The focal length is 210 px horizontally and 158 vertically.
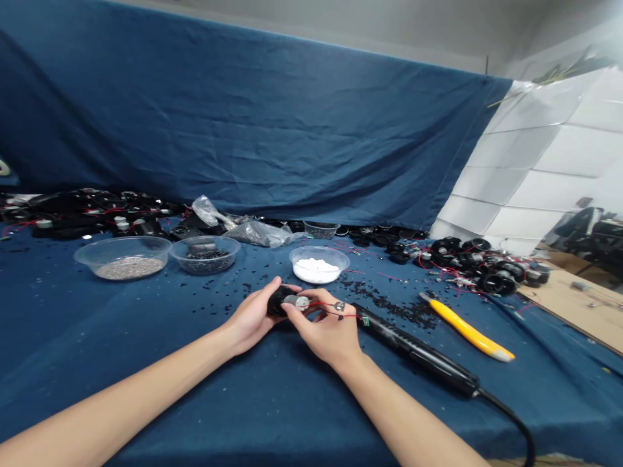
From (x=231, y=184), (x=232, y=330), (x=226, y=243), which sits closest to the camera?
(x=232, y=330)

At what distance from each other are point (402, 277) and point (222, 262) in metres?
0.45

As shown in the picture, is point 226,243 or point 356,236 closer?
point 226,243

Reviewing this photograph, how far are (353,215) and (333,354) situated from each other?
58.3 centimetres

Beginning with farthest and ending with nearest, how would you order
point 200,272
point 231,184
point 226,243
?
point 231,184, point 226,243, point 200,272

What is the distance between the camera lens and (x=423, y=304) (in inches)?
16.84

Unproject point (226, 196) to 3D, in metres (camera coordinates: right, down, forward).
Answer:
(-0.263, -0.152, 0.648)

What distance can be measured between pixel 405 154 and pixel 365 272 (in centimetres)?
49.3

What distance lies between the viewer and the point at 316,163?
614mm

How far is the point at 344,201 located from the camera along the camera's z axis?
29.11 inches

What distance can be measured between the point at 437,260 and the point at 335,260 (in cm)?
33.3

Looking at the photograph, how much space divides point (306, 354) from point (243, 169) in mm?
606

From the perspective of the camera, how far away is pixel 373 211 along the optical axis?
0.74 metres

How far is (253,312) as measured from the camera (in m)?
0.27

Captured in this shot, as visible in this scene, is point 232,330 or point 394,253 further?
point 394,253

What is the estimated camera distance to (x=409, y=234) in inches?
33.16

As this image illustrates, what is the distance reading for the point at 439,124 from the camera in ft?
1.94

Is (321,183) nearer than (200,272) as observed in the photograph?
No

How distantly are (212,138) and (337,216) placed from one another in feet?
1.56

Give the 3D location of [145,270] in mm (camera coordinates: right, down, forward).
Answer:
(-329, 97, 417)

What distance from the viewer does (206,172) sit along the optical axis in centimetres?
61.1

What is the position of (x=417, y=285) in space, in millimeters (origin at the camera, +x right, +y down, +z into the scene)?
(258, 169, 498)

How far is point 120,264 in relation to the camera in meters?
0.43
